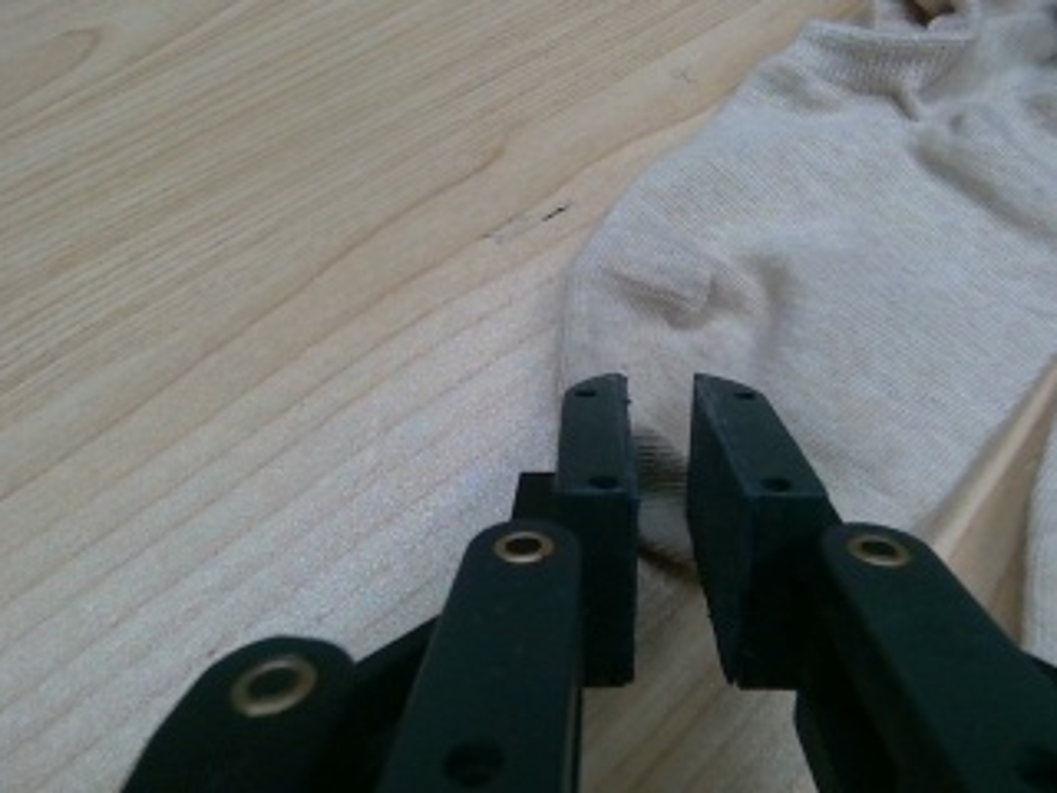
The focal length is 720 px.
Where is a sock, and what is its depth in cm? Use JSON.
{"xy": [863, 256], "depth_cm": 12.3}
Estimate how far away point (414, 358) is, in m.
0.125
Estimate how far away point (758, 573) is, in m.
0.073
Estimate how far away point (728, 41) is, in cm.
16.9
